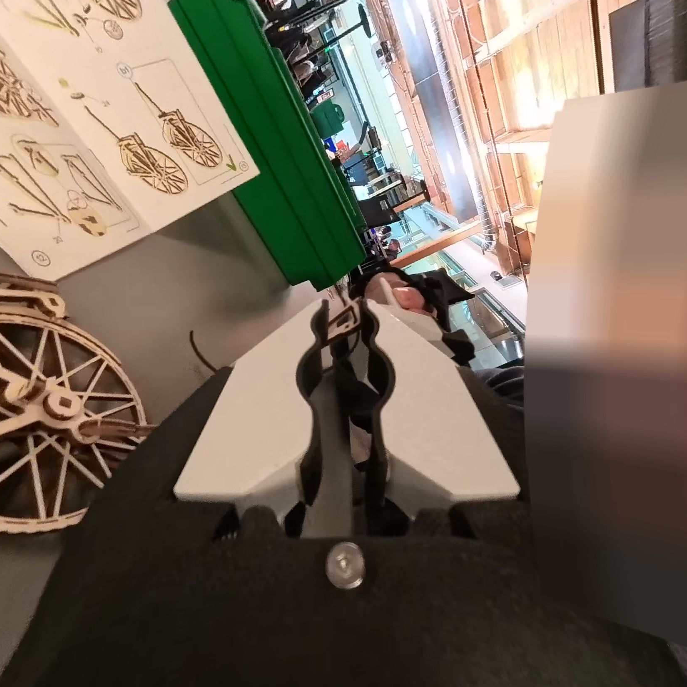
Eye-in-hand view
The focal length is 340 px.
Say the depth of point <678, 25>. 162.4cm.
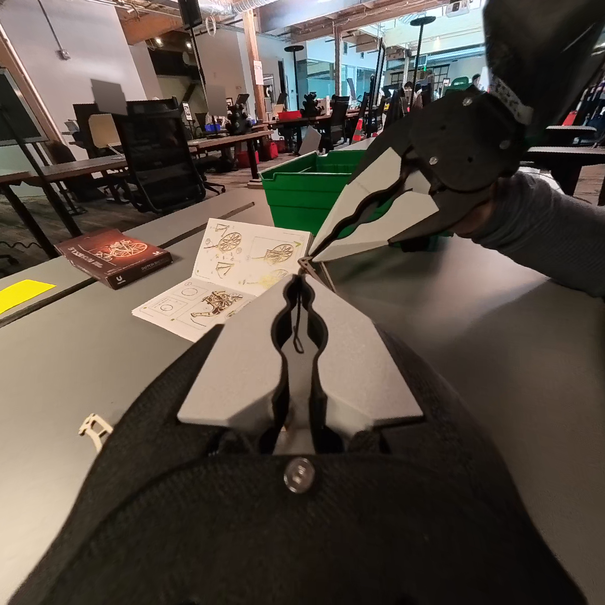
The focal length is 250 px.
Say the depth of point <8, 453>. 17.8cm.
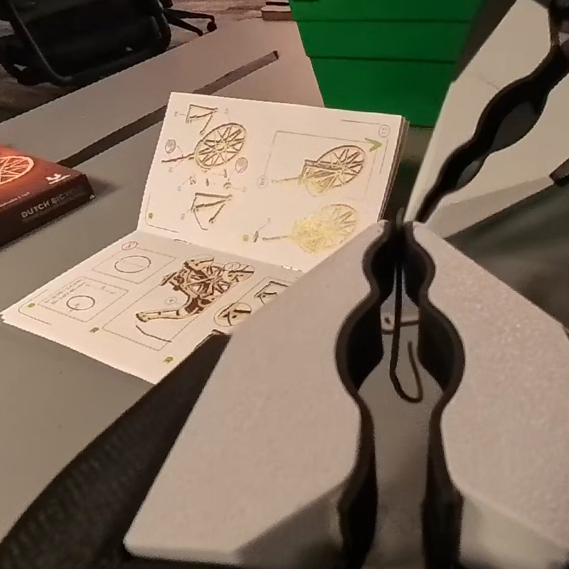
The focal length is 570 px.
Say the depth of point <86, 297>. 33.0cm.
